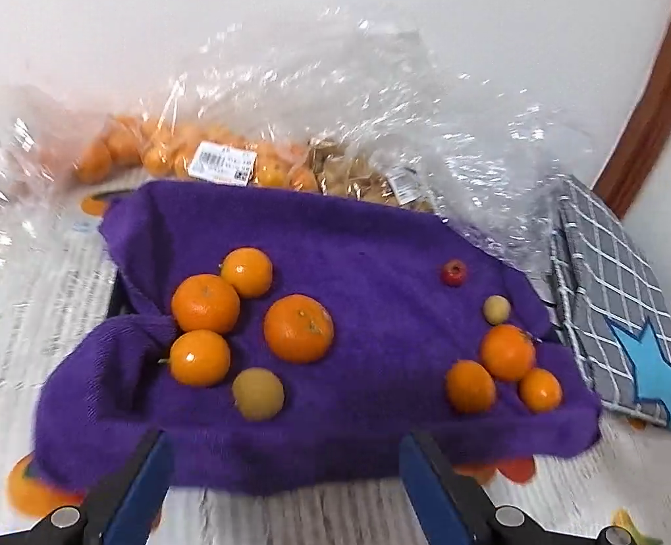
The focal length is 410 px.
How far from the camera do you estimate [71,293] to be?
23.2 cm

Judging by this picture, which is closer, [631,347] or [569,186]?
[631,347]

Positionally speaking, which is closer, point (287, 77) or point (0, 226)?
point (0, 226)

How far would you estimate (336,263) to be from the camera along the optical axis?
32.4 cm

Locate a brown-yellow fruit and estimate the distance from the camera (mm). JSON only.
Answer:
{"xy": [257, 393], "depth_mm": 197}

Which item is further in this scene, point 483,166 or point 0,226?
point 483,166

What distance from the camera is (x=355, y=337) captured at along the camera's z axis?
0.271 metres

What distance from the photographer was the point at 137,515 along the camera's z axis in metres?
0.070

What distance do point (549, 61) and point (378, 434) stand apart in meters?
0.557

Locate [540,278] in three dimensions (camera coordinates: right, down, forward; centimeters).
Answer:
(23.5, -0.1, 42.3)

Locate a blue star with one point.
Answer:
(656, 372)

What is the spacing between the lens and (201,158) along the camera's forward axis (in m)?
0.353

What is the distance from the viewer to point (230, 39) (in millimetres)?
337

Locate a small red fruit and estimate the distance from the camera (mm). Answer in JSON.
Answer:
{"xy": [454, 270], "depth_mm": 347}

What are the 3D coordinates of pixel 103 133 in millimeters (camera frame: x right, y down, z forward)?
(-218, -144, 331)

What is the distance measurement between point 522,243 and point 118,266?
13.66 inches

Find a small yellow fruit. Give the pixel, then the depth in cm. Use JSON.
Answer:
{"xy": [496, 308], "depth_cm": 32.1}

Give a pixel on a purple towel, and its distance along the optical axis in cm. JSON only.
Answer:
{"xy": [359, 268], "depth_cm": 32.8}

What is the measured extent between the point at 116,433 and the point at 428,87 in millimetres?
389

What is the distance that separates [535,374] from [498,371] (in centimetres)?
3.0

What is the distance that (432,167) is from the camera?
38.1 cm

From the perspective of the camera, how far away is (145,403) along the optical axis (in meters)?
0.188
